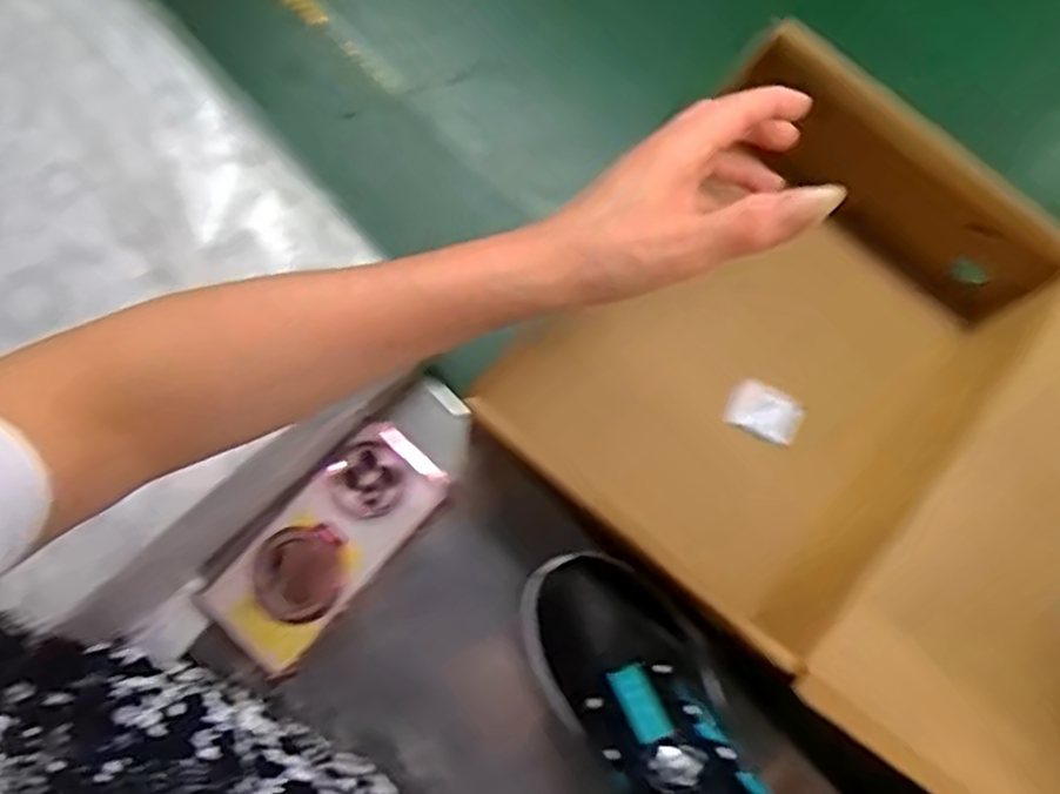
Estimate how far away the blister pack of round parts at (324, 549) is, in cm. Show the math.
Opposite edges: (422, 451), (236, 644)
Real size ~ 17.6 cm
Apparent size = sqrt((422 - 236)**2 + (644 - 451)**2) = 268 px
Focal length ~ 880 px
Distance = focal length * real size / apparent size = 880 * 17.6 / 268 = 57.8 cm
